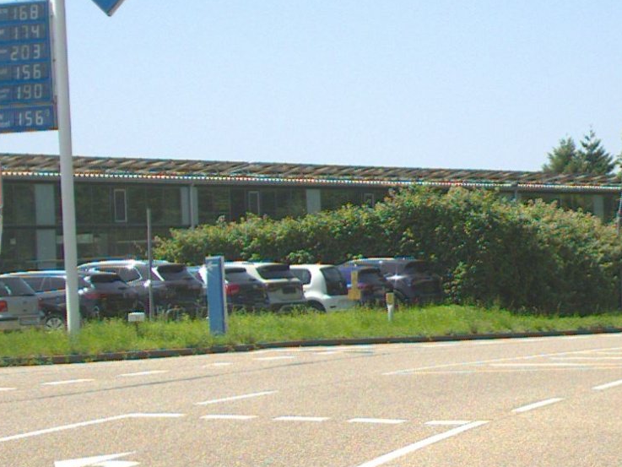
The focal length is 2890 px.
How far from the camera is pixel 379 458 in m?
23.8

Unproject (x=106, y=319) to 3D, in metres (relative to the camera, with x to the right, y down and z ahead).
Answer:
(-3.65, 1.53, 51.85)

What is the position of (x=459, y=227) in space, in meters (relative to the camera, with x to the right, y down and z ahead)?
(3.72, -0.16, 72.24)

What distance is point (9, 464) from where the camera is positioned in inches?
878

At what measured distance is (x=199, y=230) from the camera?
2995 inches

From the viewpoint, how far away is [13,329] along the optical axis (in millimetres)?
50689

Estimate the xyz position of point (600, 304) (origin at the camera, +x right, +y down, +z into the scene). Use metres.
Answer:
(7.57, 1.84, 75.49)

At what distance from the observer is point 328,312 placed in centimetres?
6194

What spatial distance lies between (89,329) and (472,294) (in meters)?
20.3

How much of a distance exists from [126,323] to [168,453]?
3298cm

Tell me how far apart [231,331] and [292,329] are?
1.16 m

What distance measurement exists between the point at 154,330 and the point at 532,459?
1089 inches

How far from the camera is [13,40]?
52.2 metres

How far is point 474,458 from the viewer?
23.8m

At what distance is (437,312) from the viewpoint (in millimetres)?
65545

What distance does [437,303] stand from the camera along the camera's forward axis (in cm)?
6970

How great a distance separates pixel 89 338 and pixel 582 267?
25.9 m
